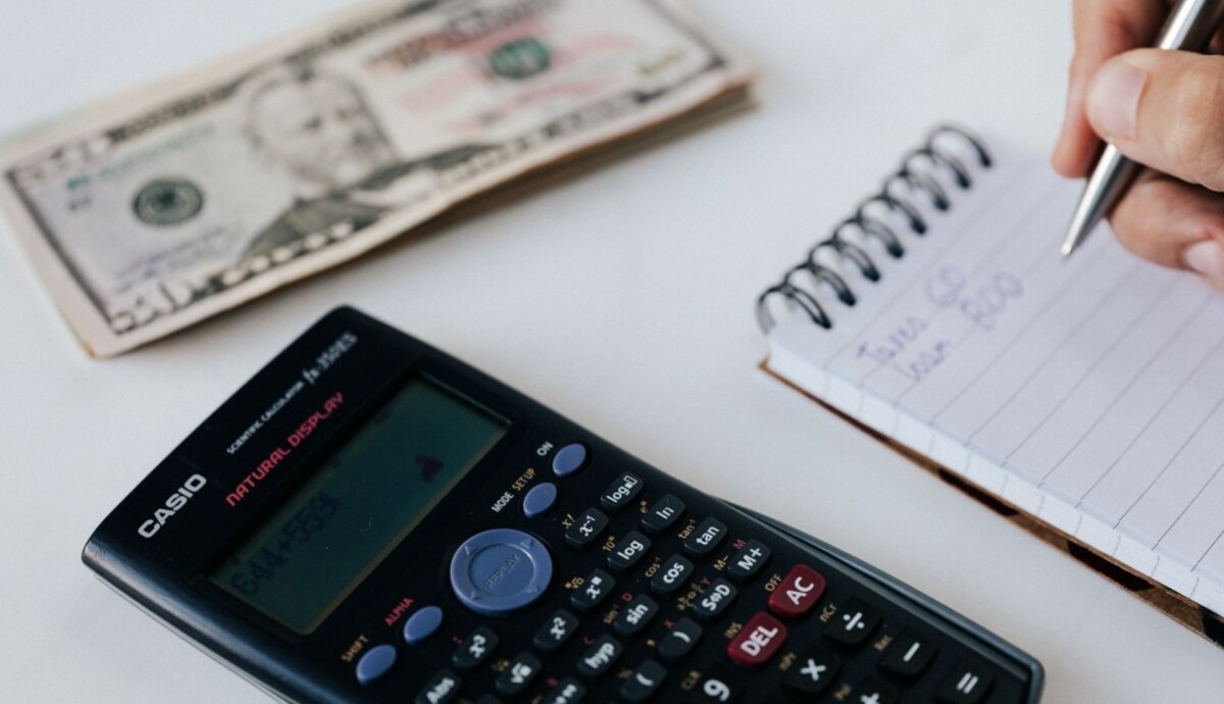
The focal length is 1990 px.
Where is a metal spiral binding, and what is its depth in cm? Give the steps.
Location: (876, 225)
Opposite edges: (761, 329), (977, 137)
Apparent span = sqrt((977 - 761)**2 + (329 - 137)**2) = 289 px
True span ~ 5.5 cm
Distance from the camera = focal length * true span / apparent span = 1990 * 5.5 / 289 = 37.9 cm
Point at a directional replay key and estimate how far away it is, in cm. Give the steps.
Location: (500, 570)
Opposite edges: (451, 581), (551, 561)
Apparent span = sqrt((551 - 451)**2 + (581 - 561)**2) = 102 px
True span ~ 1.6 cm
Distance from the camera = focal length * true span / apparent span = 1990 * 1.6 / 102 = 31.2 cm
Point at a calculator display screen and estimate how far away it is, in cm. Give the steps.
Location: (359, 504)
Opposite edges: (246, 602), (471, 404)
Apparent span = sqrt((471 - 246)**2 + (602 - 404)**2) = 300 px
True span ~ 5.0 cm
Distance from the camera = focal length * true span / apparent span = 1990 * 5.0 / 300 = 33.2 cm
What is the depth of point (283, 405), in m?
0.345
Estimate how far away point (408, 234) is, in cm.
40.1
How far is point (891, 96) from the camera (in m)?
0.422
